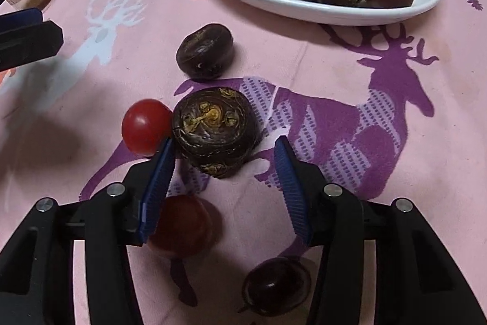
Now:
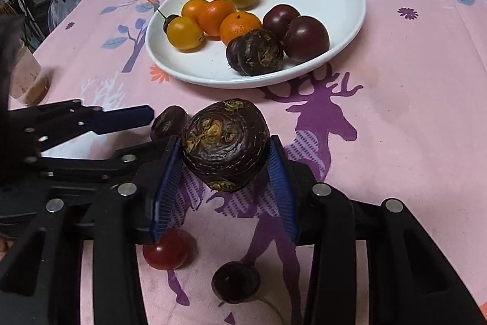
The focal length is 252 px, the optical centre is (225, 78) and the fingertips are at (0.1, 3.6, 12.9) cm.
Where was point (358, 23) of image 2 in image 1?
out of view
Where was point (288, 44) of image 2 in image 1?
out of view
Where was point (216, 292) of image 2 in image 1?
[245, 297]
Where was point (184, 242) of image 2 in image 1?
[206, 219]
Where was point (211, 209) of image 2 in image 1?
[250, 175]
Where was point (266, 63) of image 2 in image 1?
out of view
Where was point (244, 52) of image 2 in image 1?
out of view
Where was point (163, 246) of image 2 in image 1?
[176, 223]
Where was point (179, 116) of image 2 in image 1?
[225, 36]
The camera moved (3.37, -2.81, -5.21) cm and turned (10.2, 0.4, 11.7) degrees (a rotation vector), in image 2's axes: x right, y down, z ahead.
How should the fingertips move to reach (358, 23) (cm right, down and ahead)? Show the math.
In image 1: out of view, so can't triangulate
Depth by eye: about 19.8 cm
Right of the camera: about 11.9 cm
Down from the camera: about -5.0 cm
Offset = (right, down, depth) - fingertips = (11.9, -5.0, 19.8) - (0.1, 3.6, 12.9) = (11.8, -8.6, 6.9) cm
If I closed now, would that point be between the fingertips? no
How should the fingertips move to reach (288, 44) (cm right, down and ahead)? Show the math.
In image 1: out of view, so can't triangulate
Depth by eye: about 20.3 cm
Right of the camera: about 5.2 cm
Down from the camera: about -2.9 cm
Offset = (right, down, depth) - fingertips = (5.2, -2.9, 20.3) - (0.1, 3.6, 12.9) = (5.1, -6.5, 7.4) cm
If I closed now, would that point be between the fingertips? no
